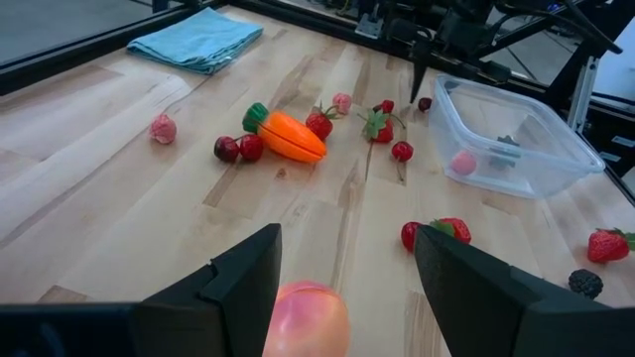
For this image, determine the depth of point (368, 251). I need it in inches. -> Approximately 11.2 in.
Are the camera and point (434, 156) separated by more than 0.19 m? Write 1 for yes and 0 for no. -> 1
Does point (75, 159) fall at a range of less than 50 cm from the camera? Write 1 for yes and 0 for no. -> 1
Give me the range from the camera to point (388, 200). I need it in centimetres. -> Roughly 34.1 cm from the viewpoint.
